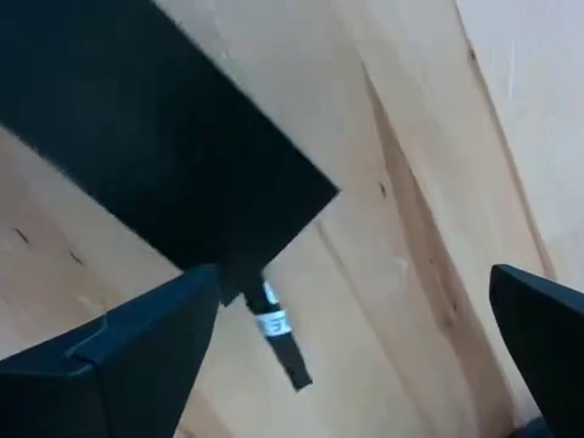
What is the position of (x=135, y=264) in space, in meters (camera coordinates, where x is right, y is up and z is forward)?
(-0.060, -0.018, 0.159)

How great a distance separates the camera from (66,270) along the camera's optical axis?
0.523 feet

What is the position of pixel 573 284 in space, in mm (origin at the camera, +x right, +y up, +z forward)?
(145, -34, 190)

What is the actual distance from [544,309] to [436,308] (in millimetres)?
107

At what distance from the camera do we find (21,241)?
0.511 feet

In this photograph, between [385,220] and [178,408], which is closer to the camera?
[178,408]

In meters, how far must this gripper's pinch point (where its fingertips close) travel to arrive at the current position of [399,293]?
0.078

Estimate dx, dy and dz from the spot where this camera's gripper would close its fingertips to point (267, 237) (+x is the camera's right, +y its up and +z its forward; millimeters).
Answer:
(-31, 12, 48)

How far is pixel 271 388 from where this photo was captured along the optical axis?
182 mm

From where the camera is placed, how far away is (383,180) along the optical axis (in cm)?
16.5

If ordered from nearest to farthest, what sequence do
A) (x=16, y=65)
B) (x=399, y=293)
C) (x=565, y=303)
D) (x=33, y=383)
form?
(x=33, y=383), (x=565, y=303), (x=16, y=65), (x=399, y=293)

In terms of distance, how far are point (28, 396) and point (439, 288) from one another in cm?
16.5

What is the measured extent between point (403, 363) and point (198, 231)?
0.379ft

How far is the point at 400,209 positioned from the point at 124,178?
0.108m

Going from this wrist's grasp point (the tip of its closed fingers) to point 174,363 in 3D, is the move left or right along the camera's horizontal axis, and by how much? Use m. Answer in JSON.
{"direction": "left", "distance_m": 0.045}

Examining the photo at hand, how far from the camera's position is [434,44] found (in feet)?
0.503

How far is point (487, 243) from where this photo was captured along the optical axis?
17.7 cm

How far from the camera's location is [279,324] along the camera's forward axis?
6.84 inches

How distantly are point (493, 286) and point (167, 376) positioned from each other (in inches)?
3.28

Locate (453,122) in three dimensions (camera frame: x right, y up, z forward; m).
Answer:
(0.068, 0.041, 0.161)

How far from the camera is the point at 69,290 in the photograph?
0.161 metres

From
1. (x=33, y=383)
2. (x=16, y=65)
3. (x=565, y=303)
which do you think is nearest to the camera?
(x=33, y=383)

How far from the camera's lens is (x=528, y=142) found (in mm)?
166

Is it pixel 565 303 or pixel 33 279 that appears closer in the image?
pixel 565 303

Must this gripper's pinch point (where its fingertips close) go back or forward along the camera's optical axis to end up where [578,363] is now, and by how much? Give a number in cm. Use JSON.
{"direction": "back", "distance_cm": 3.7}

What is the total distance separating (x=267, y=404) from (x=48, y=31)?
6.55 inches

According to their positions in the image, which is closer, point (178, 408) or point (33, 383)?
point (33, 383)
